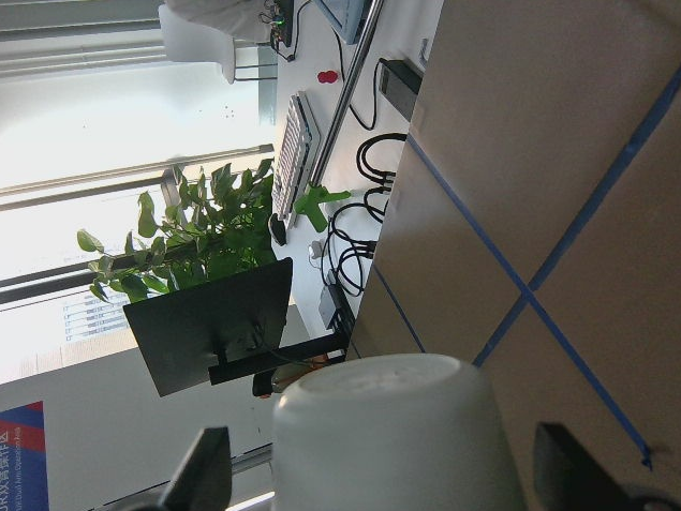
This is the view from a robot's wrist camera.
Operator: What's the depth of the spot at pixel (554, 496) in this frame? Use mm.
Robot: About 131 mm.
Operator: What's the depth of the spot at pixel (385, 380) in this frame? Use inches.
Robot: Estimated at 5.7 in.
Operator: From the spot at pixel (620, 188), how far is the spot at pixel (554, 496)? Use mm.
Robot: Roughly 275 mm.
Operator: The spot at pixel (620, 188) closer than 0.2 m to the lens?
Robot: No
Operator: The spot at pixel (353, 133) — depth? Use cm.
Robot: 88.6 cm or so.
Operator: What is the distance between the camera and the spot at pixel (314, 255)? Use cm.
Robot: It's 123.8 cm away.
